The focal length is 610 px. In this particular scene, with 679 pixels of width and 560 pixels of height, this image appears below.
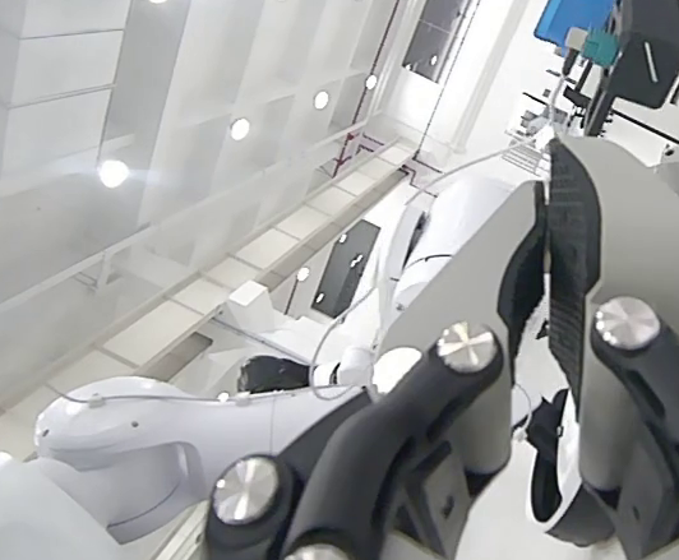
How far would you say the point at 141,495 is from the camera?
0.609 m

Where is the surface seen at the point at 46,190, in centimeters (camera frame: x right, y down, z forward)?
(-175.8, -56.8, 421.9)

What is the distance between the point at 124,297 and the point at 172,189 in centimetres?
91.5

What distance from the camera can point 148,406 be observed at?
0.620m

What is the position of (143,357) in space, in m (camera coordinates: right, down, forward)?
(-1.478, 0.583, 5.466)

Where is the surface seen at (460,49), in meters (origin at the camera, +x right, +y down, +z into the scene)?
(1.209, -2.359, 5.904)

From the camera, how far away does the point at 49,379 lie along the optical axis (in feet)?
17.098

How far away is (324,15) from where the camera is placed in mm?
5465

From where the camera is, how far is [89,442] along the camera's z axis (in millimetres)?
599

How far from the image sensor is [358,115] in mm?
6496

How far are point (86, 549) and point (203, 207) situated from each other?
5145 mm

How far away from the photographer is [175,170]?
5.060 metres

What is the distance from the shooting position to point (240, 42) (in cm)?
472.9

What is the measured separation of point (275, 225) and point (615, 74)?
6.272 metres

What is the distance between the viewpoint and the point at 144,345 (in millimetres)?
5544
